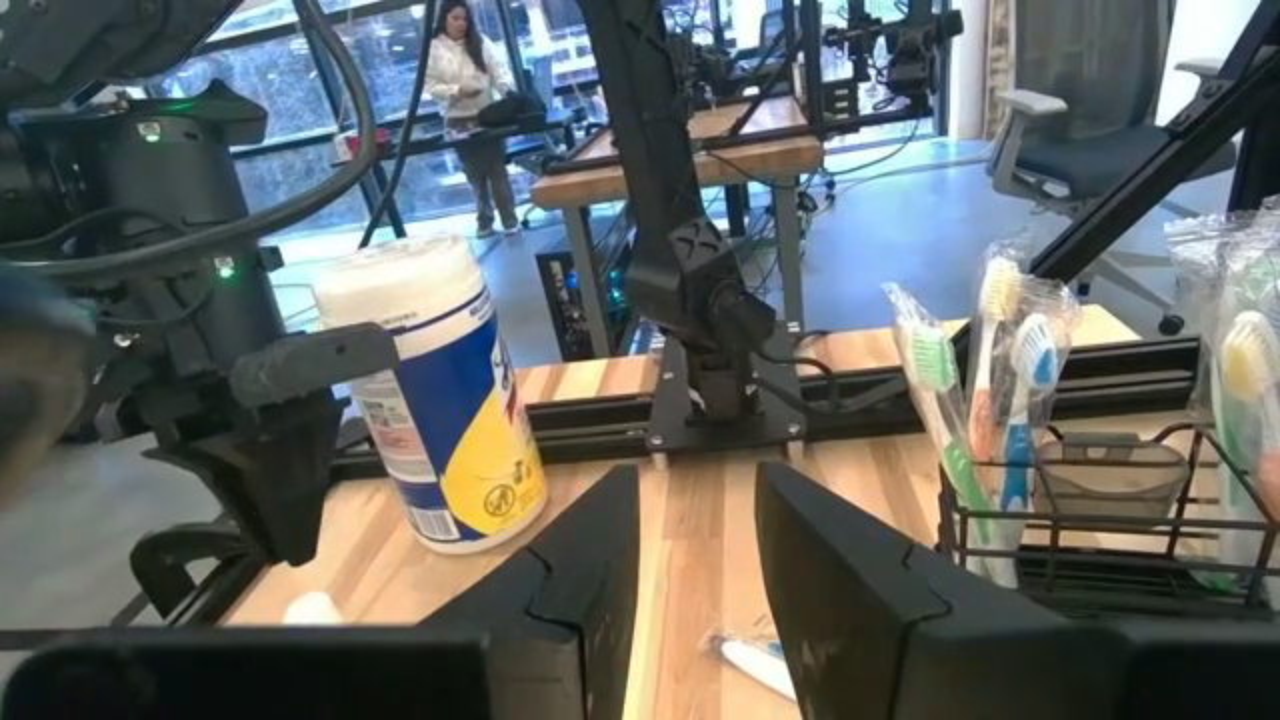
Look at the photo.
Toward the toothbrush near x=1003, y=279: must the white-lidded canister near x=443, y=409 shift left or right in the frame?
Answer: right
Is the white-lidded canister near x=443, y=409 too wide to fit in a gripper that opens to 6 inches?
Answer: nope
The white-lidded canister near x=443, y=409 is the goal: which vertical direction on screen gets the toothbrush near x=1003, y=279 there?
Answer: down
